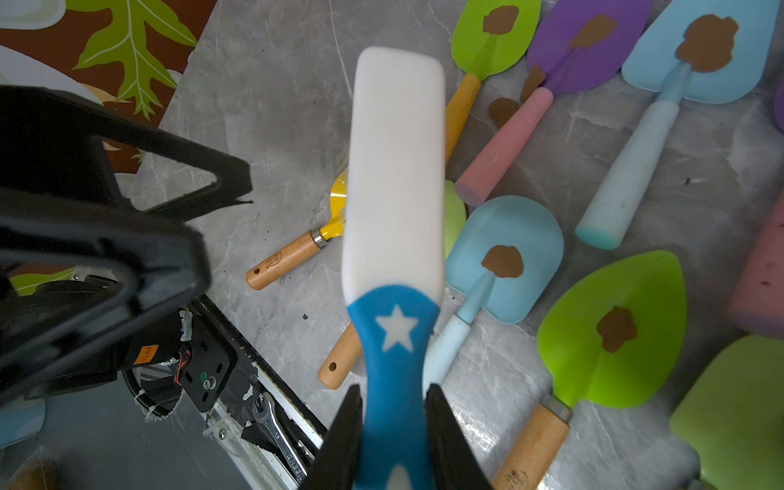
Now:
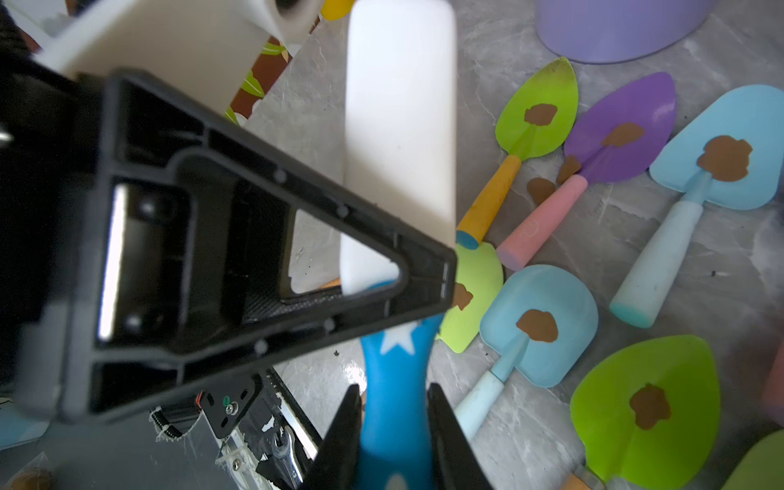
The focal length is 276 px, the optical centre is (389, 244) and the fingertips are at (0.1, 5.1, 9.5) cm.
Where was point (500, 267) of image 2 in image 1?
[462, 204]
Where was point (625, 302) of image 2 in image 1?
[591, 225]
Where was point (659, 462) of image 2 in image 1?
[624, 381]
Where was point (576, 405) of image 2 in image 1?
[543, 336]
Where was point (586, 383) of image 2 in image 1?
[553, 314]
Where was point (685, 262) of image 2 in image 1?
[657, 172]
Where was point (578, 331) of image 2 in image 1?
[544, 262]
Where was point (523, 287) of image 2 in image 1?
[486, 223]
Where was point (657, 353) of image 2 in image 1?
[625, 274]
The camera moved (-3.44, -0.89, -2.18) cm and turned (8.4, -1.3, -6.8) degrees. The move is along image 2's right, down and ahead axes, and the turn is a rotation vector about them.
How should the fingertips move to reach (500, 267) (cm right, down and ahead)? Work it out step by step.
Match in image 1: (462, 204)
Lens distortion: small
Corrected for the turn = (462, 204) rotated by (-8.4, 1.3, 6.8) degrees = (470, 254)
Disparity in x = 470 - 500 = -30 px
Pixels from centre = 470 - 389 = 81 px
Depth = (focal length × move right - pixels from centre × move ahead) / disparity = (276 × (-3.44) - 81 × (-2.18)) / (-30) = (-949.44 - (-176.58)) / (-30) = -772.86 / (-30) = 25.8 cm
Right of the camera = (x - centre x) × depth / focal length = (500 - 389) × 25.8 / 276 = 10.4 cm
Down from the camera = (y - centre y) × depth / focal length = (267 - 244) × 25.8 / 276 = 2.1 cm
Offset = (right, down, depth) - fingertips = (10.4, 2.1, 25.8) - (0.1, 5.1, 9.5) = (10.3, -3.0, 16.3) cm
Would closing now pinch that exact spot? no
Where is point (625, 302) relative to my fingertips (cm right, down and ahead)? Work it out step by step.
Match in image 1: (591, 225)
Lens distortion: small
Corrected for the turn = (591, 225) rotated by (-8.4, 1.3, 6.8) degrees = (601, 291)
Disparity in x = 601 - 625 = -24 px
Pixels from centre = 601 - 389 = 212 px
Depth = (focal length × move right - pixels from centre × move ahead) / disparity = (276 × (-3.44) - 212 × (-2.18)) / (-24) = (-949.44 - (-462.16)) / (-24) = -487.28 / (-24) = 20.3 cm
Right of the camera ≈ 17.4 cm
Down from the camera ≈ 4.0 cm
Offset = (right, down, depth) - fingertips = (17.4, 4.0, 20.3) - (0.1, 5.1, 9.5) = (17.3, -1.1, 10.8) cm
Would closing now pinch that exact spot? no
